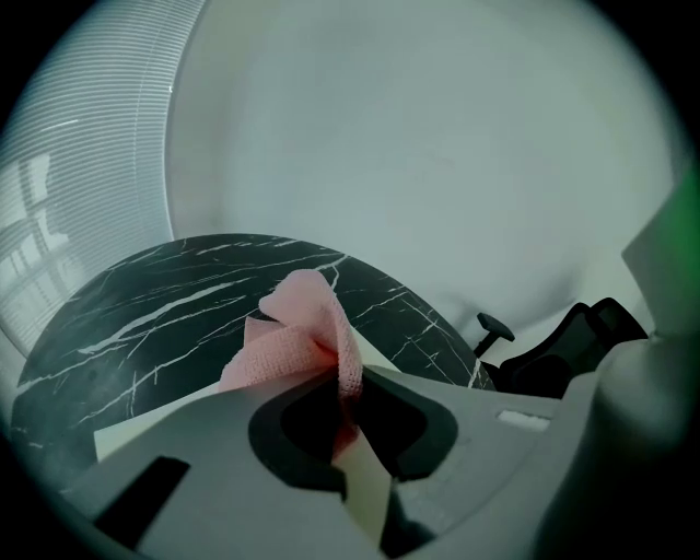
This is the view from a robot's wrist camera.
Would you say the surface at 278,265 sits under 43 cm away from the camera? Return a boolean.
True
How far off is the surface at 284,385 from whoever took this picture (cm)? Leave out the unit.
7.3
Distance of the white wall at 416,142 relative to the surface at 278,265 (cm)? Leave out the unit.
57.2
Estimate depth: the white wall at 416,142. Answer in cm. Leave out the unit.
43.0
